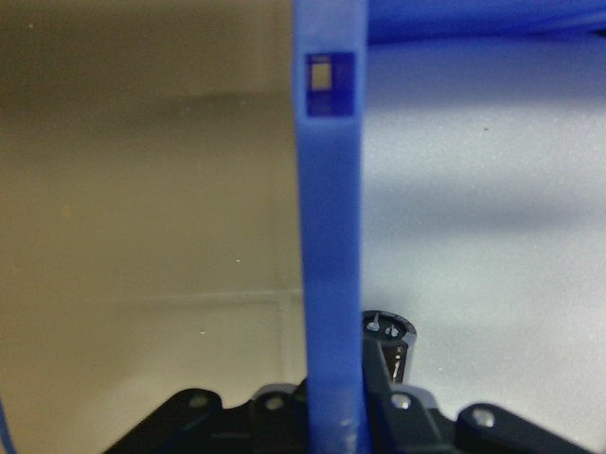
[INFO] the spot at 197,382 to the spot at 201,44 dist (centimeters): 26
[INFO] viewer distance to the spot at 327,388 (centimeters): 10
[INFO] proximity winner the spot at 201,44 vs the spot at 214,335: spot at 201,44
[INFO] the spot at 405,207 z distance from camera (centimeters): 31
